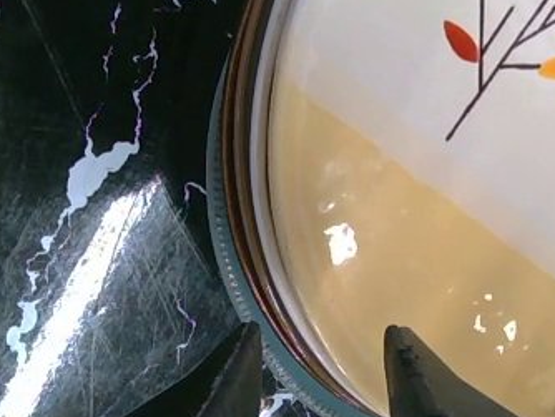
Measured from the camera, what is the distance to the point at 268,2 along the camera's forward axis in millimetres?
154

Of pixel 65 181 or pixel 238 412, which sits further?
pixel 65 181

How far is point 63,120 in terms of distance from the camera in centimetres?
20.7

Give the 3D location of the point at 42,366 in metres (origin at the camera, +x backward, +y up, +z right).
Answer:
(-0.226, -0.054, -0.080)

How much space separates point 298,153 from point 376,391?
0.243ft

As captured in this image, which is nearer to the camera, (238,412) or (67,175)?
(238,412)

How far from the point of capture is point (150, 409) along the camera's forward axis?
94 mm

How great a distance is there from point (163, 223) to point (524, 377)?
0.13m

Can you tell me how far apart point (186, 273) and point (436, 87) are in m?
0.12

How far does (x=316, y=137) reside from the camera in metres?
0.16

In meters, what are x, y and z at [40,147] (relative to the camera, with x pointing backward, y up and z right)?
(-0.206, 0.018, -0.072)

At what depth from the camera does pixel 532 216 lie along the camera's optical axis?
0.18m

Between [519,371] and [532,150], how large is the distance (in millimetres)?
71

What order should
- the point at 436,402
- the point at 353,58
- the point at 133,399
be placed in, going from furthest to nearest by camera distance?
the point at 133,399
the point at 353,58
the point at 436,402

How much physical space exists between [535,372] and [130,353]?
141mm

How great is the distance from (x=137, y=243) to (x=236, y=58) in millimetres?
83

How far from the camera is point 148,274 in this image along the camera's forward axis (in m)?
0.23

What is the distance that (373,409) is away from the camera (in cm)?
18.6

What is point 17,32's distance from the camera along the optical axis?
0.20 m

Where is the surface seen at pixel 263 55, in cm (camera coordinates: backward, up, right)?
(-15.1, 3.5, -0.3)

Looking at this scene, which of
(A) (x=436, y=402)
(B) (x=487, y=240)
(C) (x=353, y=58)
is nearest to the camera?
(A) (x=436, y=402)

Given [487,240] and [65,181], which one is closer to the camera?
[487,240]

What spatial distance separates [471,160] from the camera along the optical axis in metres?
0.17
